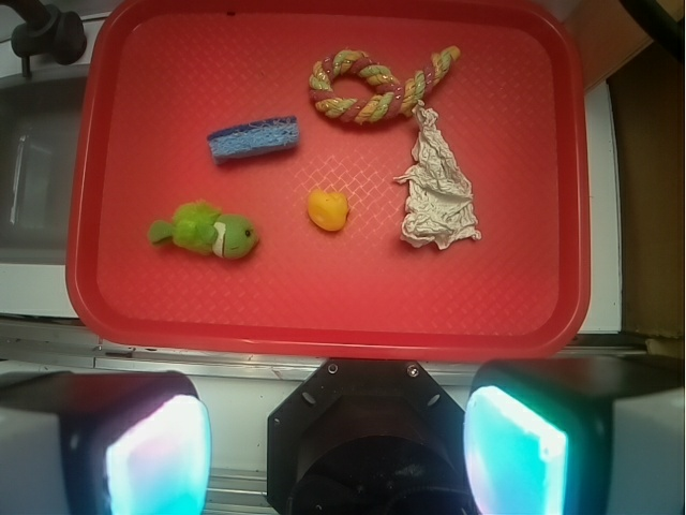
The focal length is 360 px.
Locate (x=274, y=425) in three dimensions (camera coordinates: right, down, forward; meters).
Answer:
(-0.036, 0.116, 0.248)

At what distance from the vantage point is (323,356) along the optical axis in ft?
0.892

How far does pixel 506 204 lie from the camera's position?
0.934 feet

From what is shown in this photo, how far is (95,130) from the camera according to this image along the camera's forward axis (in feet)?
0.930

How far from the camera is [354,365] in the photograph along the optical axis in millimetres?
266

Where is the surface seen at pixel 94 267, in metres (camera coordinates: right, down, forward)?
(-0.193, 0.004, 0.286)

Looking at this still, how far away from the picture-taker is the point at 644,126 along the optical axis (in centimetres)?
26.0

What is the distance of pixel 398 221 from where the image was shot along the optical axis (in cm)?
28.5

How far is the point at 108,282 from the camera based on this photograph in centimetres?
28.7

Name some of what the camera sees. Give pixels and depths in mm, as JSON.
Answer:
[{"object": "green animal", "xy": [204, 230], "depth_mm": 248}, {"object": "tray", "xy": [536, 269], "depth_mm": 281}]

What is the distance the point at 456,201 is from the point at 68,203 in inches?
13.01

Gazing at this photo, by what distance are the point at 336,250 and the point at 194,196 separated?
0.125 meters

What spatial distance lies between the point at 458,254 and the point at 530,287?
65 millimetres

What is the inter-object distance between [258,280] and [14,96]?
11.76 inches

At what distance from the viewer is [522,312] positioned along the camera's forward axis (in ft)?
0.917
